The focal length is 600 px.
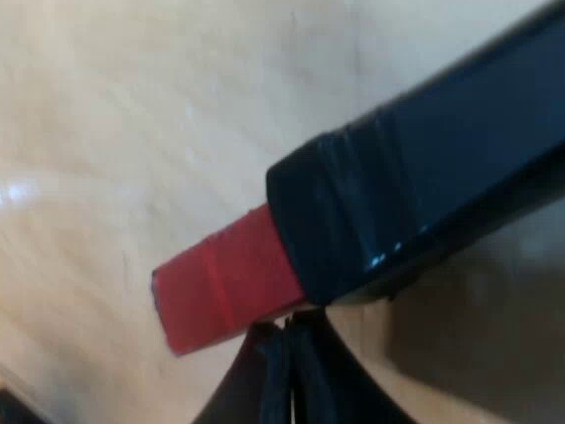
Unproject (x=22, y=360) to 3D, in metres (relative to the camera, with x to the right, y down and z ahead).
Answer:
(-0.116, 0.067, 0.274)

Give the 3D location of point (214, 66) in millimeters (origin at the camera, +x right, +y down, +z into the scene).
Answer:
(-16, -35, 145)

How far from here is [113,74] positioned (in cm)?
17.6

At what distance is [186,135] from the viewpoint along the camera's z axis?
15.9 centimetres

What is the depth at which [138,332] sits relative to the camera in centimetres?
19.8

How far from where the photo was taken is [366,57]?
0.115 meters

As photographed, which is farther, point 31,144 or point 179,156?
point 31,144

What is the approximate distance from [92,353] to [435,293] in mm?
150

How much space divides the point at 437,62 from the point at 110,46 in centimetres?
10.4

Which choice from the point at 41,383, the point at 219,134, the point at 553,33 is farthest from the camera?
the point at 41,383

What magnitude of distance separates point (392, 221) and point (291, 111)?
5.7 centimetres

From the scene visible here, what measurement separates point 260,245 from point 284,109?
3.8 centimetres

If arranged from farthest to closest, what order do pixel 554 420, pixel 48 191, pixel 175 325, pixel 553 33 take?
pixel 48 191 > pixel 175 325 > pixel 554 420 > pixel 553 33

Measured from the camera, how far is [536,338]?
0.340 ft

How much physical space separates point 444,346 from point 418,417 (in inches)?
0.74

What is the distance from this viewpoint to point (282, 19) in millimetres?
128

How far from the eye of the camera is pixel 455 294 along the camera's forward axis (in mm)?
113

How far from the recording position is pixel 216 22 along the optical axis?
0.464 ft

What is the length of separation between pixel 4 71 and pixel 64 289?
0.271 ft

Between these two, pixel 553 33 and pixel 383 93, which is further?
pixel 383 93

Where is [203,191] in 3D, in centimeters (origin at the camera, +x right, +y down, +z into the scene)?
(-2.1, -0.5, 15.9)

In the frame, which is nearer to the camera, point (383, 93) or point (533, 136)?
point (533, 136)

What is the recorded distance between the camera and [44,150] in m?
0.216
